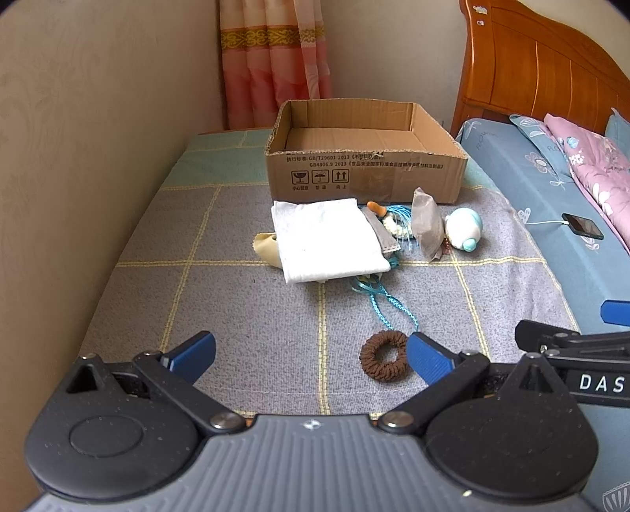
Q1. How far back from the lens is the surface at (328, 61)?
A1. 101.3 cm.

Q2. Distance of the surface at (304, 200) from camera < 50 cm? (yes/no)
A2. Yes.

Q3. Tell me which of the surface at (179, 256) and the surface at (307, 272) is more distant from the lens.
A3. The surface at (179, 256).

Q4. So which is further, the surface at (314, 390) or the surface at (214, 193)?
A4. The surface at (214, 193).

